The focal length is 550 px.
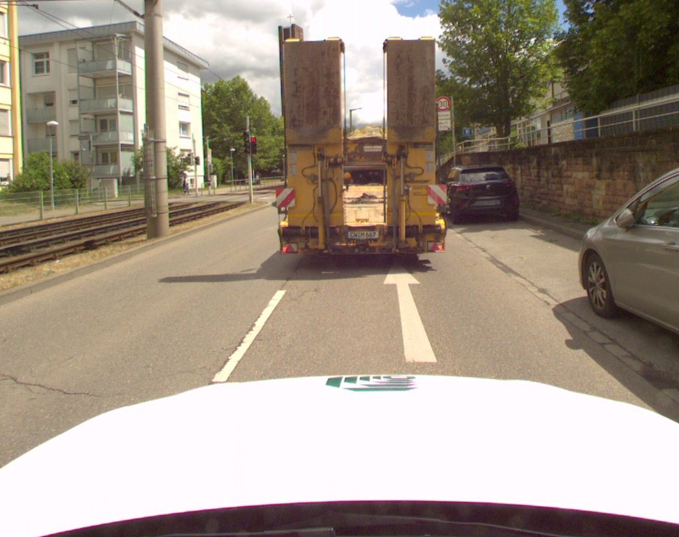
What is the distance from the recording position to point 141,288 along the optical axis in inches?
299

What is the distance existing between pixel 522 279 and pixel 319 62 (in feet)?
13.8

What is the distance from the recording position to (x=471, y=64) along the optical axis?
74.2ft

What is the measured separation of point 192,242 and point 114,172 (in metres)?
35.5

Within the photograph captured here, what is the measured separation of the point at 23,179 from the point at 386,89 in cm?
2447

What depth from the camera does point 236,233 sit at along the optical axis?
13762 millimetres

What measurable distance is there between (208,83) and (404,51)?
62.6 metres

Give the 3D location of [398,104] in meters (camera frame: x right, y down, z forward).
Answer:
(0.89, -2.42, 7.92)

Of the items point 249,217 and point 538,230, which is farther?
point 249,217

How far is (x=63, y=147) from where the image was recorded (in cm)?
4728

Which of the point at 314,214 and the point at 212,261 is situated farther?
the point at 212,261

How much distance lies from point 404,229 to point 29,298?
500 cm

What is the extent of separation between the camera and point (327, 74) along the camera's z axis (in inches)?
308

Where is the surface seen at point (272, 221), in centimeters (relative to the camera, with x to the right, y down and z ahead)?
(-198, -144, 1664)

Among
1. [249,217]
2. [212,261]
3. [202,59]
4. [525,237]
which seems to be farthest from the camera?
[202,59]

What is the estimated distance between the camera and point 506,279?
7.46 metres

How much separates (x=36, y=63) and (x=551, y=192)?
1913 inches

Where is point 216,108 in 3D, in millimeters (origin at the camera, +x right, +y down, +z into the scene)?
(-14394, -18522, 62963)

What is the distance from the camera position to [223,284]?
25.3 feet

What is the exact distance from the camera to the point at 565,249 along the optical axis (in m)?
9.61

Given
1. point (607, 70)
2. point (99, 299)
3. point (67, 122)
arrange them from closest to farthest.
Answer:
point (99, 299), point (607, 70), point (67, 122)

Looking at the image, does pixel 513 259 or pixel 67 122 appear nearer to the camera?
pixel 513 259

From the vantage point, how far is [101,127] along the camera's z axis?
46.0 m
